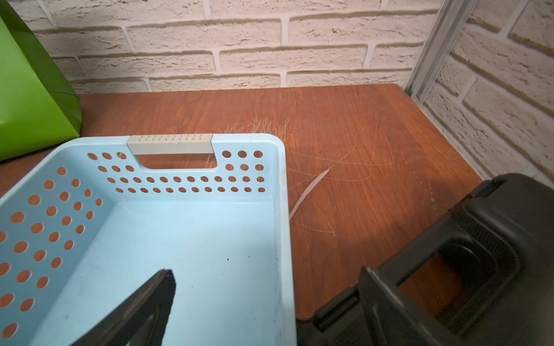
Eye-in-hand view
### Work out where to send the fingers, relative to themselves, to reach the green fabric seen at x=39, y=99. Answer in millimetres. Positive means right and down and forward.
[-322, -50, 218]

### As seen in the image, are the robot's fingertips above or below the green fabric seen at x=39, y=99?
below

